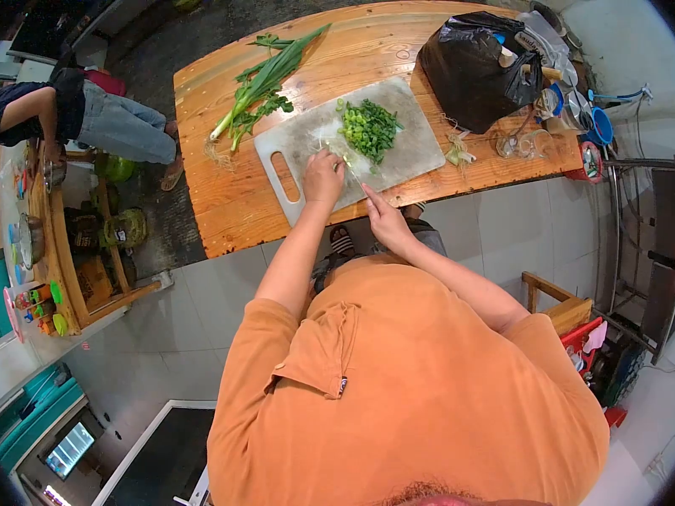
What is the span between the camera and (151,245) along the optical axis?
146.6cm

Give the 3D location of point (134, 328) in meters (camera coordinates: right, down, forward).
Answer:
(-2.139, 0.792, 2.021)

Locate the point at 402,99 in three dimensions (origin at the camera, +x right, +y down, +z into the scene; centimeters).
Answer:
(15.4, -36.4, 52.5)

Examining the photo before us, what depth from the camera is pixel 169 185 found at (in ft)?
4.28

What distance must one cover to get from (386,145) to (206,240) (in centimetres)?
51.3

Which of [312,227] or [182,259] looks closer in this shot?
[312,227]

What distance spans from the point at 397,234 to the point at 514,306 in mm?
242

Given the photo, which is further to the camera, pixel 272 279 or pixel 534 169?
pixel 534 169

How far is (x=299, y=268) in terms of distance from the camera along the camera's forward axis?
0.42 m

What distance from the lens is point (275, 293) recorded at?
15.28 inches

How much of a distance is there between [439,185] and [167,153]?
1.32 metres

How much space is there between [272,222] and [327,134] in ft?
0.81

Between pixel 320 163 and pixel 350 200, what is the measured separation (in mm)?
133

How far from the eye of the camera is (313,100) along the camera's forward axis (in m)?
0.54

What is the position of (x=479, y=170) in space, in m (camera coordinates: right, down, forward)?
(0.353, -0.204, 0.555)

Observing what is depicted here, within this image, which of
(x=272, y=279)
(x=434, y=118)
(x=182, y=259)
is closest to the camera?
(x=272, y=279)

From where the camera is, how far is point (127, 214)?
51.14 inches

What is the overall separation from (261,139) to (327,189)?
24.5cm

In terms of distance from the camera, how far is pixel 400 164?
556mm

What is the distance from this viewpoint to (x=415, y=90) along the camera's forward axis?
52.3 centimetres

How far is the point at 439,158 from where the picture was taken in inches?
21.31

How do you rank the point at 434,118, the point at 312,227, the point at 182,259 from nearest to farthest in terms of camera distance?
the point at 312,227
the point at 434,118
the point at 182,259
